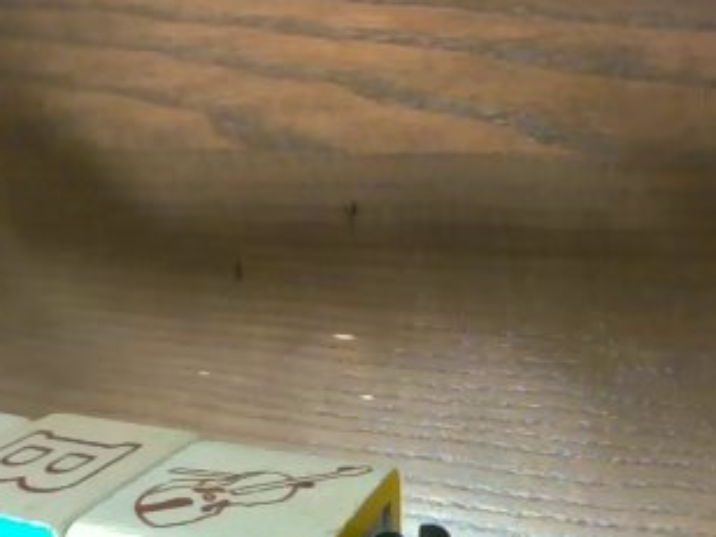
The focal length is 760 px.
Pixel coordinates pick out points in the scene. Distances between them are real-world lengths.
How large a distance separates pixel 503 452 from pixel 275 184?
98 mm

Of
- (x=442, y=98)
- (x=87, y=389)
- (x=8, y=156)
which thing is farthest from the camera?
(x=8, y=156)

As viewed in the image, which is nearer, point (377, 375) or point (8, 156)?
point (377, 375)

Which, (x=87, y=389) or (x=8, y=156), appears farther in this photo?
(x=8, y=156)

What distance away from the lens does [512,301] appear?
19.4 cm

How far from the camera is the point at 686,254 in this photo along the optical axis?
0.599 feet

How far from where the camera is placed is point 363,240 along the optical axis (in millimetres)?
209

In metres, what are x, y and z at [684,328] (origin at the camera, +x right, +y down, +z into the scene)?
(0.080, 0.015, 0.180)

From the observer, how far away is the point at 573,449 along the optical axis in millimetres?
184

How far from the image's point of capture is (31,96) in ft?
0.83

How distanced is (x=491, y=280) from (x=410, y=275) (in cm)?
2.2

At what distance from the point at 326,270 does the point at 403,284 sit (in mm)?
23

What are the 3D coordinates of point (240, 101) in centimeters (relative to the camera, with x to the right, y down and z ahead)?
(-3.4, -4.9, 22.8)

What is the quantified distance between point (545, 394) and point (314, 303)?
0.07 m

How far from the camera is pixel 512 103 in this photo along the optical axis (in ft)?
0.66

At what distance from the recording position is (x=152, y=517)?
0.295ft

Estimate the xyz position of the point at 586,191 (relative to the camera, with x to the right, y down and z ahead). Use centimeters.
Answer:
(5.9, -1.9, 19.2)

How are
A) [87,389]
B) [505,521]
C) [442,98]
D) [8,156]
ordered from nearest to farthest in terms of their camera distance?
[505,521], [442,98], [87,389], [8,156]

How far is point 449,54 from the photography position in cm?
21.0

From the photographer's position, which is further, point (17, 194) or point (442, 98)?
point (17, 194)

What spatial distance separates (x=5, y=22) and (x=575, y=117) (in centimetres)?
18.9

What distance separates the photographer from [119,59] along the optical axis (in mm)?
243

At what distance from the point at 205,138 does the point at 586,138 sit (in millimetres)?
110
